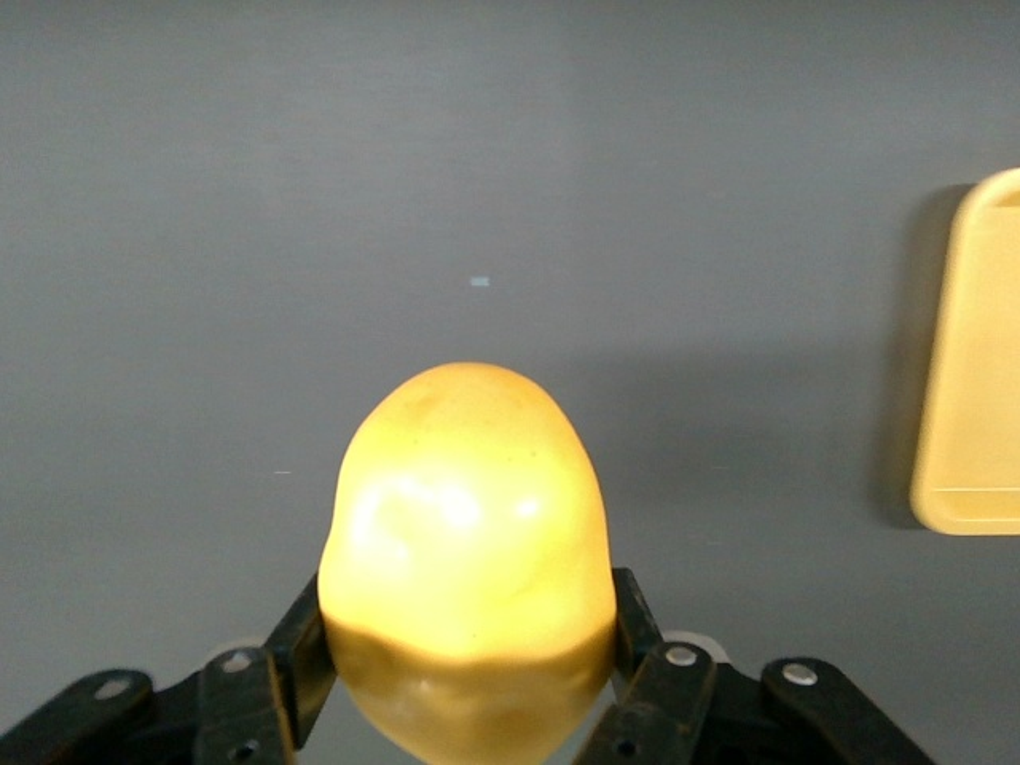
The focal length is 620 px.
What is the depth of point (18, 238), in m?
0.449
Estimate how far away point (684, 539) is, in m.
0.502
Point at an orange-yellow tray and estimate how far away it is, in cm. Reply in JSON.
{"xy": [965, 493], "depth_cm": 48.2}
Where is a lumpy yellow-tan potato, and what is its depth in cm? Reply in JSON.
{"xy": [469, 601], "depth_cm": 12.1}
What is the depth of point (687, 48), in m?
0.411
